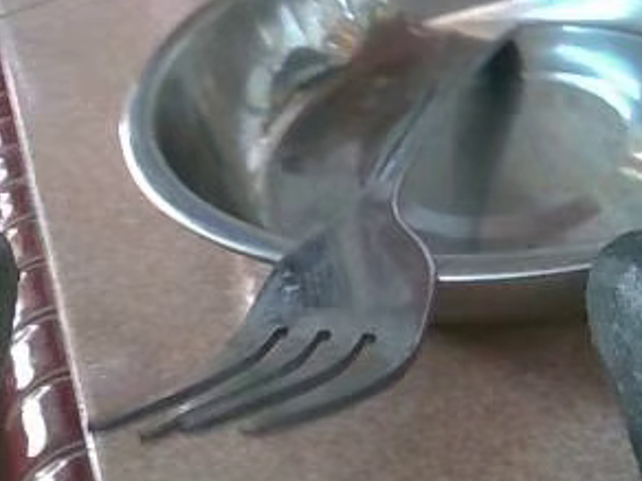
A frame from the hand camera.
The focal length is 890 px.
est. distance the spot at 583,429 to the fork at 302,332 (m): 0.05
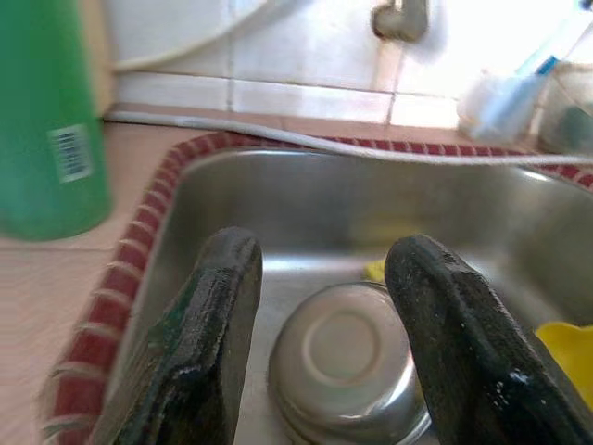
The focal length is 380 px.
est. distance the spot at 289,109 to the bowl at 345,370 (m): 0.28
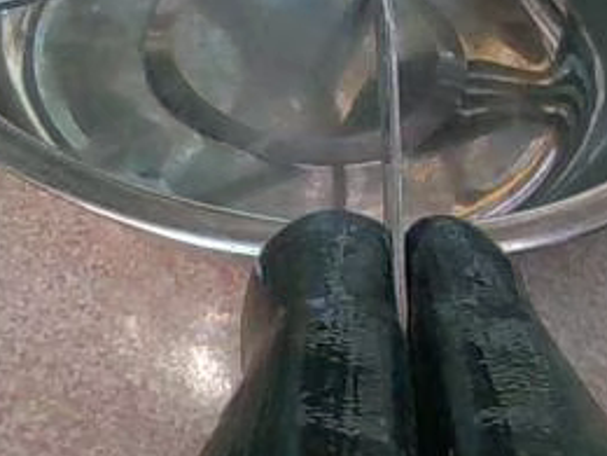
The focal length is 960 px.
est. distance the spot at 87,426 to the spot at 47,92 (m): 0.07
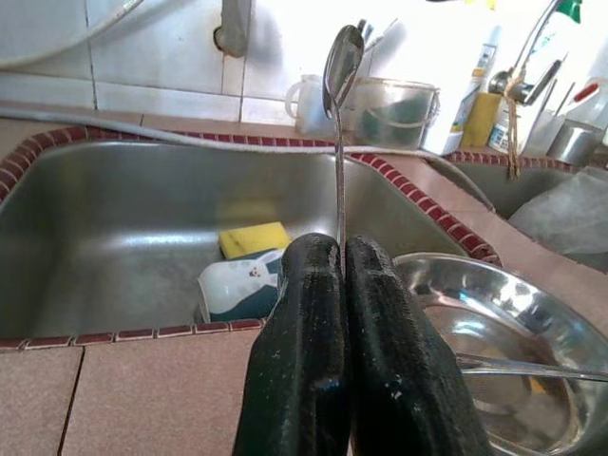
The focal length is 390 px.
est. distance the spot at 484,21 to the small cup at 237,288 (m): 0.47
